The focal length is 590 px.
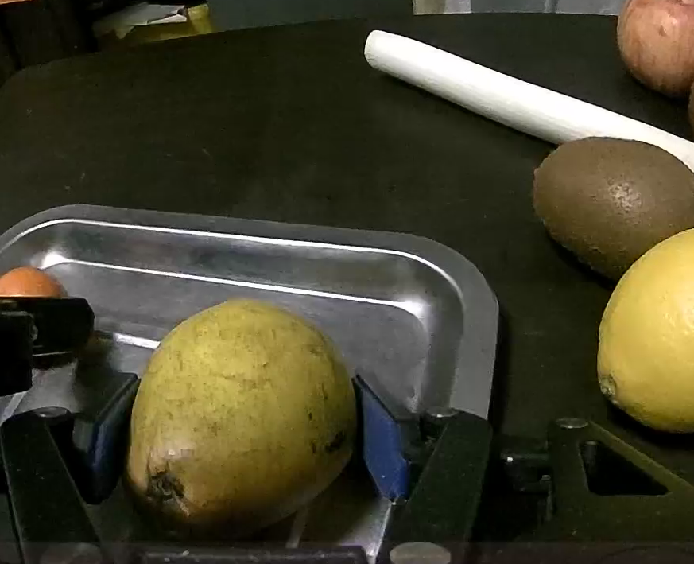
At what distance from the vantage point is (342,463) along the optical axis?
123 mm

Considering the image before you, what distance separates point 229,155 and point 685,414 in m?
0.223

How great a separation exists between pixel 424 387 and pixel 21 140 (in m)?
0.283

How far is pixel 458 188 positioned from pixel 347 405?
0.467 feet

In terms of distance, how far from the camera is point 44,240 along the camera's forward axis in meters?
0.230

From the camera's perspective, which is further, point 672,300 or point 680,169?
point 680,169

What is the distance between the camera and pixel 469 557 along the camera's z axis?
0.059m

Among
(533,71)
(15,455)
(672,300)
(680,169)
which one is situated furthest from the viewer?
(533,71)

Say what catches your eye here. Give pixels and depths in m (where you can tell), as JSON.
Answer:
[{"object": "apple", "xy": [670, 37], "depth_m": 0.251}, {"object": "black table", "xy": [240, 126], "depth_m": 0.293}, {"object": "yellow-green pear", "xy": [240, 414], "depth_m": 0.109}, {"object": "orange", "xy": [22, 282], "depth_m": 0.184}, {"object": "white leek stalk", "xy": [582, 130]}]

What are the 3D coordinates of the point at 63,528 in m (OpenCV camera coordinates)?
(-0.032, 0.029, 0.059)

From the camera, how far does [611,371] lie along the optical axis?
14.8 cm

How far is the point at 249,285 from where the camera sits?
8.38 inches

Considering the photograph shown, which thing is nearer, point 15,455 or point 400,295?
point 15,455

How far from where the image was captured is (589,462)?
3.49 inches

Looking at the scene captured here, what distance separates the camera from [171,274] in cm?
22.0

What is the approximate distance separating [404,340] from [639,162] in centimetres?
9.8

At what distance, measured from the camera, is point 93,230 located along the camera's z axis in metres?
0.227

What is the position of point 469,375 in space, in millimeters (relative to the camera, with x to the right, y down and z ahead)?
(35, 26, 165)
